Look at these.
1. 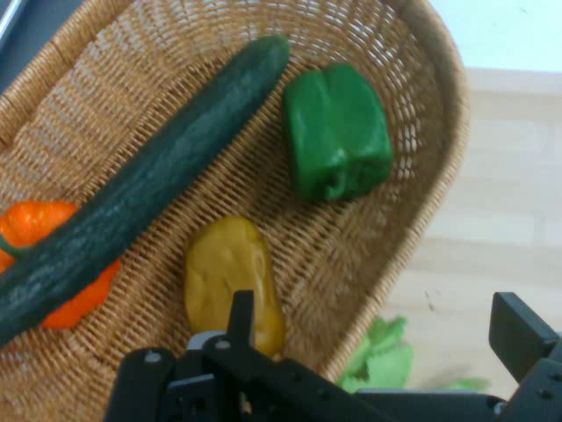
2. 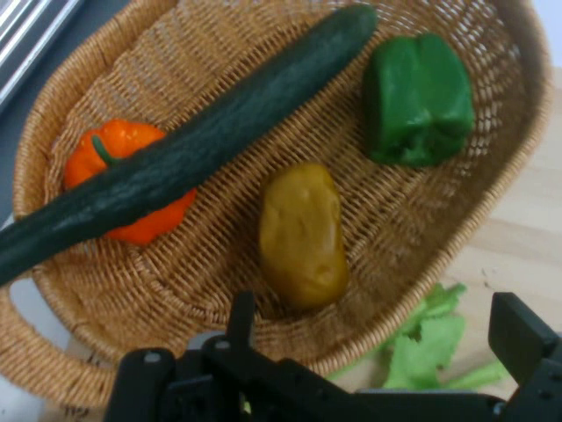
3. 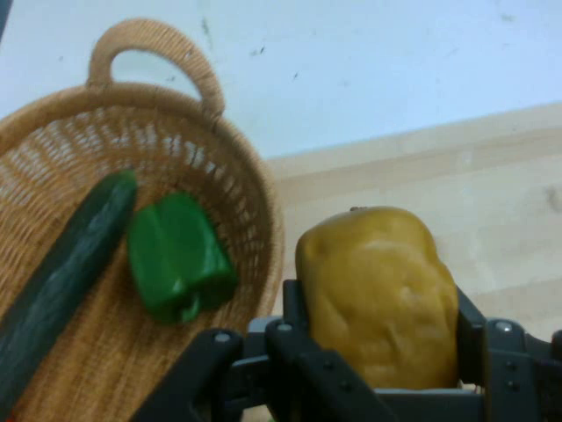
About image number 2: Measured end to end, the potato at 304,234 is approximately 9 cm.
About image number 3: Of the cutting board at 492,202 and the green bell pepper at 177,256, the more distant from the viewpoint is the cutting board.
